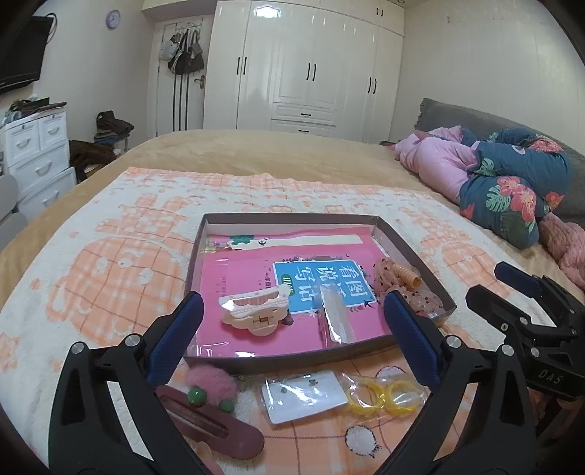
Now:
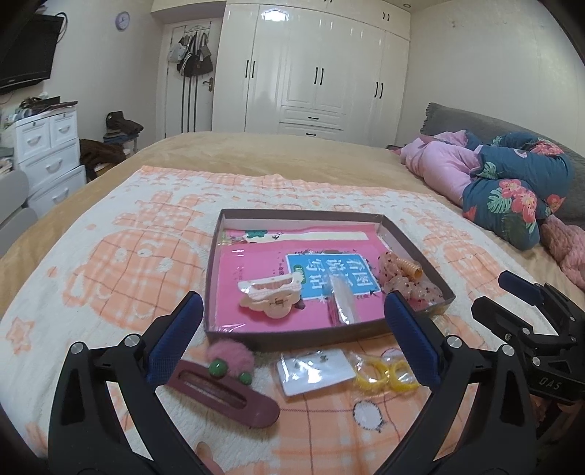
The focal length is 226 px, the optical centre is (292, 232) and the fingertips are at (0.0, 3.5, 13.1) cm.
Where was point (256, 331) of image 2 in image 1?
[240, 351]
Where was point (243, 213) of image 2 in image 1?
[227, 218]
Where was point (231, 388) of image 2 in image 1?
[212, 417]
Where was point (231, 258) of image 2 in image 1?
[214, 268]
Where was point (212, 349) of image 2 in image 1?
[191, 374]
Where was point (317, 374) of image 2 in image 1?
[306, 399]
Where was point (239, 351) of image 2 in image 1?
[219, 378]
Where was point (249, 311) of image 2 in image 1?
[232, 329]
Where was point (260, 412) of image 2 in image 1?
[244, 442]
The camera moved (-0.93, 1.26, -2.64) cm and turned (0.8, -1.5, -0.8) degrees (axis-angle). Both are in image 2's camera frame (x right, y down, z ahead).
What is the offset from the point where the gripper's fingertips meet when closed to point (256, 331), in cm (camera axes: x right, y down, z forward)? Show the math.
Same point in image 1: (240, 351)
Lens distortion: too large to triangulate
Estimated depth ≈ 21.6 cm
Right of the camera ≈ -3.6 cm
Down from the camera ≈ 10.2 cm
Offset = (right, down, depth) − fingertips = (-3.6, 10.2, 21.6) − (0.0, 3.5, 13.1) = (-3.6, 6.7, 8.5) cm
Is that point where the fingertips would close? no
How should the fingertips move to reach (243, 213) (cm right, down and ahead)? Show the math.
Same point in image 1: (227, 218)
Lens distortion: small
With the camera's turn undone = (227, 218) rotated by (-0.8, 1.5, 0.8) degrees = (234, 220)
Parallax in x = 234 − 243 = -9 px, too small to triangulate
Estimated depth ≈ 36.3 cm
Right of the camera = (x − centre x) × depth / focal length = (243 − 292) × 36.3 / 226 = -7.9 cm
Down from the camera = (y − centre y) × depth / focal length = (213 − 232) × 36.3 / 226 = -3.1 cm
Offset = (right, down, depth) − fingertips = (-7.9, -3.1, 36.3) − (0.0, 3.5, 13.1) = (-7.9, -6.6, 23.2) cm
Is that point where the fingertips would close? no
